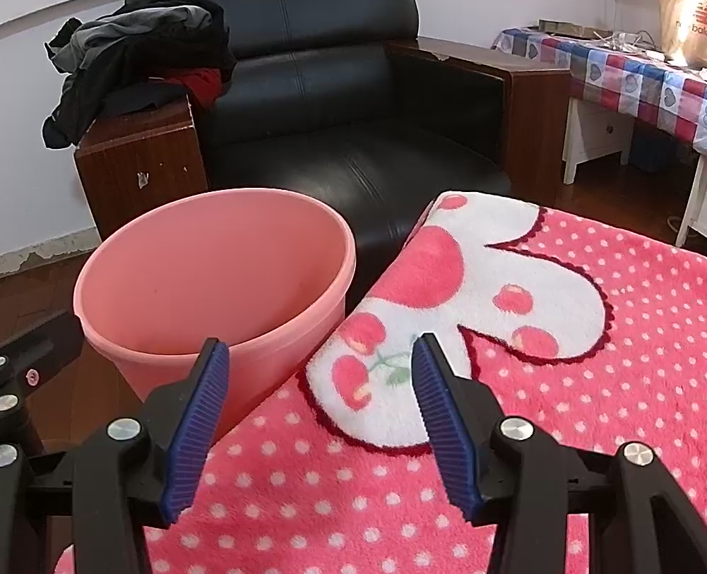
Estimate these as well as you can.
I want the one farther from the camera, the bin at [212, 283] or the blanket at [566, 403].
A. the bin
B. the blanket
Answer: A
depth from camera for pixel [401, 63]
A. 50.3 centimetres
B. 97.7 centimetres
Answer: B
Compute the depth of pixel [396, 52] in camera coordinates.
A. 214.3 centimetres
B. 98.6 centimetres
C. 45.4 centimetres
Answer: B
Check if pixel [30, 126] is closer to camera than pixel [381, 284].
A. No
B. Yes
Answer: A
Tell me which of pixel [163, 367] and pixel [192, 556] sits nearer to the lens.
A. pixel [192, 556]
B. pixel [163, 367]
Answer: A
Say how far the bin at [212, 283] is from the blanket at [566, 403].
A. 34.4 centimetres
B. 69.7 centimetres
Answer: A
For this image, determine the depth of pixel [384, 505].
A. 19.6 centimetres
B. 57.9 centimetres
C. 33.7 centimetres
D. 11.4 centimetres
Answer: A
